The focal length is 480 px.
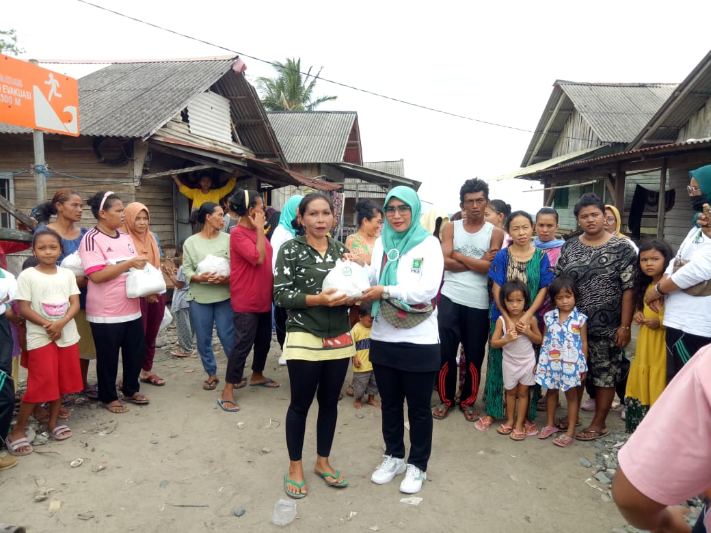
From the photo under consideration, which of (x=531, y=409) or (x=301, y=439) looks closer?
(x=301, y=439)

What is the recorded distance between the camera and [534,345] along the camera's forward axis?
3.86 metres

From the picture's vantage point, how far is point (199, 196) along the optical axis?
10.3 m

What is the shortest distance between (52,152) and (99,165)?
1.03 metres

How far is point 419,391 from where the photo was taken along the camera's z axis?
9.62 feet

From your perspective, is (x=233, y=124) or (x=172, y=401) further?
(x=233, y=124)

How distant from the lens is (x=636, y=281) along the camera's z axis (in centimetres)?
359

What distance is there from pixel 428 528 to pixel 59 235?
362 cm

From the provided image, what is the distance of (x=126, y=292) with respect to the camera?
3963 millimetres

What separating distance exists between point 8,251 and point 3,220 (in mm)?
7287

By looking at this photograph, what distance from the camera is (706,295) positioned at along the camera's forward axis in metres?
3.15

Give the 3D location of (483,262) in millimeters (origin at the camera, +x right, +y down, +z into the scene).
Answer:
(1043, -36, 3969)

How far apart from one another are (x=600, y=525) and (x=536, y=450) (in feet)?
2.92

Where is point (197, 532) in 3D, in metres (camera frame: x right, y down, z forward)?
(-0.85, 1.43, 2.61)

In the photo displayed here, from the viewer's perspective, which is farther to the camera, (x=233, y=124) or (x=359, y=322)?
(x=233, y=124)

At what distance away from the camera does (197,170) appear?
1011 centimetres

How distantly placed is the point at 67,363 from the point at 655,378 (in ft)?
14.2

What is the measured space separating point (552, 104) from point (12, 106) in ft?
55.3

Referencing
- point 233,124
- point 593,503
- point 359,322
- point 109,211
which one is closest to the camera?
point 593,503

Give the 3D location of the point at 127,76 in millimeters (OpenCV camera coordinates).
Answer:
(-5789, -4834, 12312)

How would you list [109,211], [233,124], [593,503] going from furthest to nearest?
[233,124] → [109,211] → [593,503]

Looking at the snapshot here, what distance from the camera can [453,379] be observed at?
423 centimetres

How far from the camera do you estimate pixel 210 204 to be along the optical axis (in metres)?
4.72
